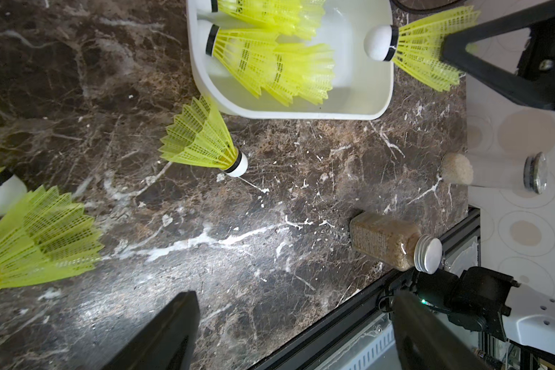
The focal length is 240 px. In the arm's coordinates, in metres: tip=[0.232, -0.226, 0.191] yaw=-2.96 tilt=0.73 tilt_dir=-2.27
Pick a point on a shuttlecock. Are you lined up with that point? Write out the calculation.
Shuttlecock: pixel (35, 246)
Where the gripper would land if lowered vertically: (193, 214)
Offset right in the picture ≈ -0.101 m
Offset up in the picture ≈ 0.006 m, ignoring height (the point only appears below the landing spot because of the viewpoint)
Picture right, in the arm's axes = (cos(yaw), sin(yaw)) = (cos(-2.96), sin(-2.96)) = (-0.984, -0.181)
Picture up, in the arm's axes = (-sin(yaw), cos(yaw)) = (0.181, -0.984)
Move = offset right × picture right + offset up × picture up = -0.101 × (-0.984, -0.181) + 0.006 × (0.181, -0.984) = (0.100, 0.012) m
Goal = tip + move = (0.232, -0.226) + (0.100, 0.012) = (0.332, -0.214) m
Distance to move = √(0.100² + 0.012²) = 0.101 m
Lined up (within 0.02 m)? 0.101 ≥ 0.02, so no
